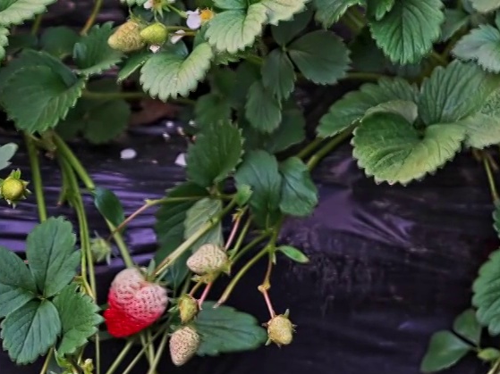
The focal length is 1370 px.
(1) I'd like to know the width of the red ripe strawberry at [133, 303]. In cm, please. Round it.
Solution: I'd say 3cm.
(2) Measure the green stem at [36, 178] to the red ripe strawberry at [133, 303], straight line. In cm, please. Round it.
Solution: Best guess: 12cm.
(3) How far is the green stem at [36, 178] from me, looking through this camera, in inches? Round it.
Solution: It's roughly 34in from the lens.
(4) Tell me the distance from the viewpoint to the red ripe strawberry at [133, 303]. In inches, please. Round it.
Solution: The depth is 32in.
